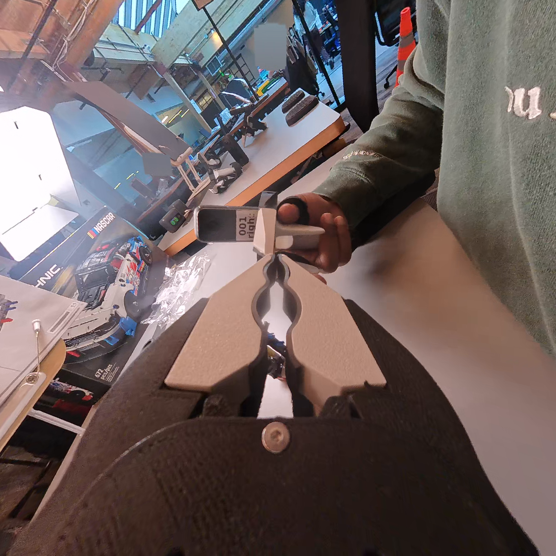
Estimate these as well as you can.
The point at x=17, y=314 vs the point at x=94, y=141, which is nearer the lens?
point at x=17, y=314
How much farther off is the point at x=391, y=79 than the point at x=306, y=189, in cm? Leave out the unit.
229.9
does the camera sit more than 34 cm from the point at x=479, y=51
No
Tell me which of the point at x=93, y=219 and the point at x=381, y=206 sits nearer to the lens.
point at x=381, y=206
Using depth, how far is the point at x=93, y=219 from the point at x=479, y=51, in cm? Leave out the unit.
74.2
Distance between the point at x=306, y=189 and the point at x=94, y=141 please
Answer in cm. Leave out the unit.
595.5
